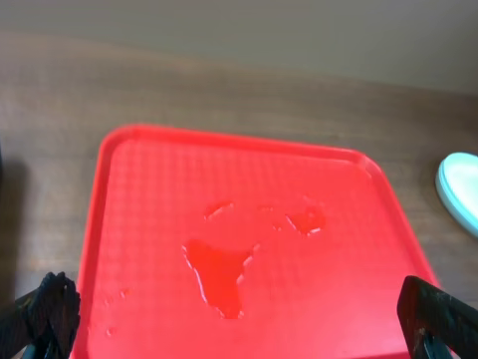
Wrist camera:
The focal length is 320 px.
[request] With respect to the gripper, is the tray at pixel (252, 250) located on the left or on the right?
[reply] Right.
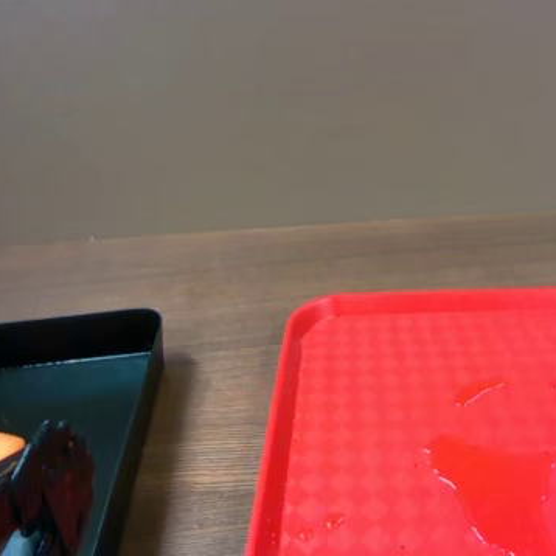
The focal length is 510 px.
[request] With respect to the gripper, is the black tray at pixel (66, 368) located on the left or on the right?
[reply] Left.
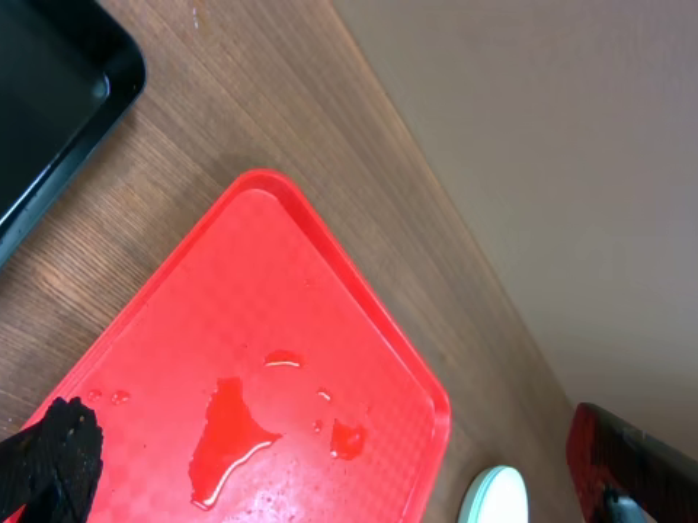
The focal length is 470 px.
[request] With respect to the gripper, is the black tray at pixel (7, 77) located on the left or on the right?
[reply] Left.
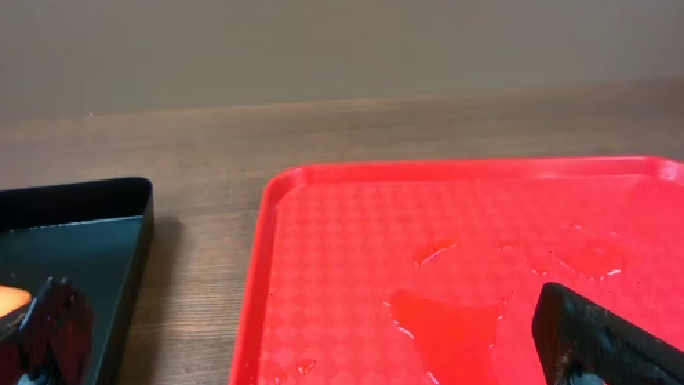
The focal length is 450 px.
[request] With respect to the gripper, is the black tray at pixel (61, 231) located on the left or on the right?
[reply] Left.
